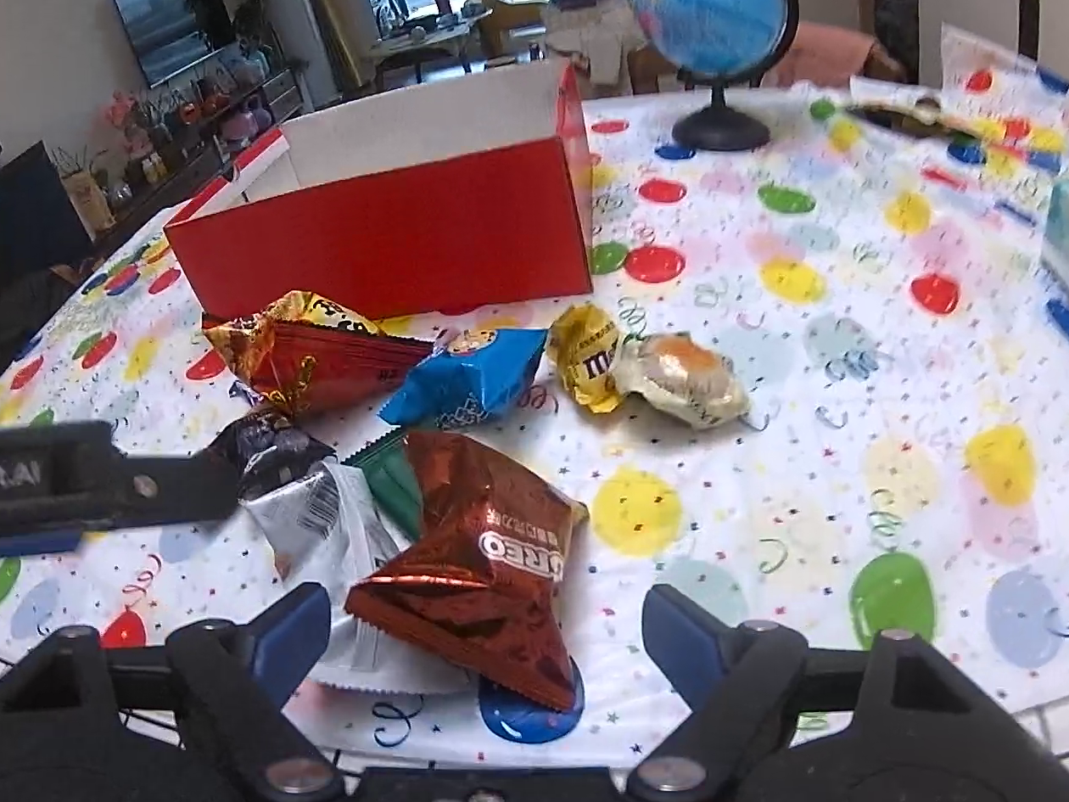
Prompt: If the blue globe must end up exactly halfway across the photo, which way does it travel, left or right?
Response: Left

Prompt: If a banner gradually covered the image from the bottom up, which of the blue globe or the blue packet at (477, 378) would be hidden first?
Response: The blue packet

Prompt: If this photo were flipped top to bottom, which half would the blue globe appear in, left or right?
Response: Right

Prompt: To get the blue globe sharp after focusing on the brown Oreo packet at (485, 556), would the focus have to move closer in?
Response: No

